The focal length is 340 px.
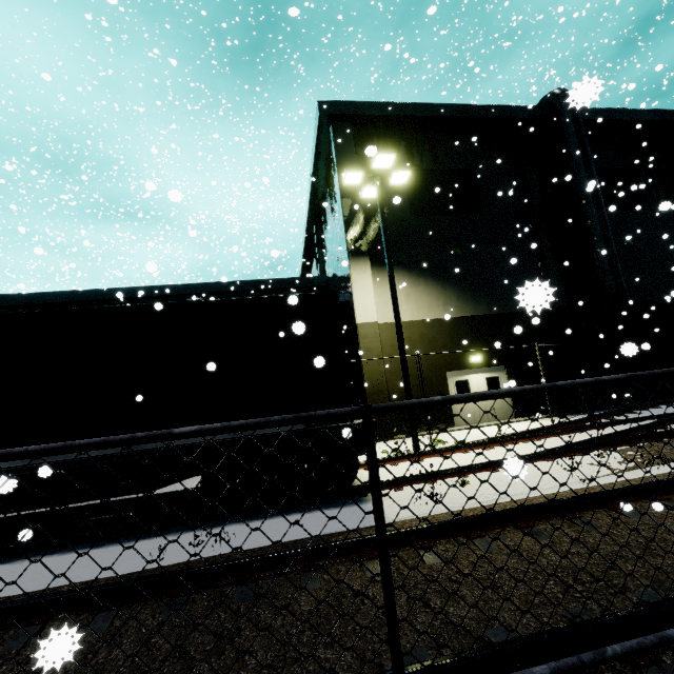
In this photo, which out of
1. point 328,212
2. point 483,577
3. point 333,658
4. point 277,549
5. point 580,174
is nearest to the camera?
point 333,658

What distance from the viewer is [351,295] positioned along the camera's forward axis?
15.3 metres

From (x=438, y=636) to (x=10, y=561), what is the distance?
257 inches

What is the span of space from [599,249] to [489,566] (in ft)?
57.0

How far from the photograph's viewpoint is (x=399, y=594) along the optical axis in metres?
3.39

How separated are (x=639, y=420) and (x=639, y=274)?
11.7 meters

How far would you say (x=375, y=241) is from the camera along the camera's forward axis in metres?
16.1

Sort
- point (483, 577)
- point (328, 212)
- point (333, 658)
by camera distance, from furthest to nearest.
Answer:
point (328, 212)
point (483, 577)
point (333, 658)

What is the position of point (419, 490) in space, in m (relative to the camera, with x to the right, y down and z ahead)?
(0.33, 0.61, 1.34)

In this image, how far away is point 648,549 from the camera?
3.68 meters

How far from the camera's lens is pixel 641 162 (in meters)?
19.4

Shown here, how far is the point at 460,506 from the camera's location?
5.91 m

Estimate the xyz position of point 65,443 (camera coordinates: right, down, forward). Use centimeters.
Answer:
(-93, 37, 115)

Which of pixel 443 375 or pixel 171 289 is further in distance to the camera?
pixel 171 289

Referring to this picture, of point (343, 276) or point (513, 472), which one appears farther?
point (343, 276)

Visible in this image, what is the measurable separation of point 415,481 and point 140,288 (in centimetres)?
2302

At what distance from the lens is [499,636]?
2.66 metres

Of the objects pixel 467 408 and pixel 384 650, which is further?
pixel 467 408

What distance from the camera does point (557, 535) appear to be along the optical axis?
13.8 ft

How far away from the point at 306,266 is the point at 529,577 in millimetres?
32696

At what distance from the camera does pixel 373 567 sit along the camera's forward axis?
12.8 feet

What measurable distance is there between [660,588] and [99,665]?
4.99 meters

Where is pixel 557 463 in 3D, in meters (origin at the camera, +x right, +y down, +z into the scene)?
(4.29, 2.47, 6.56)
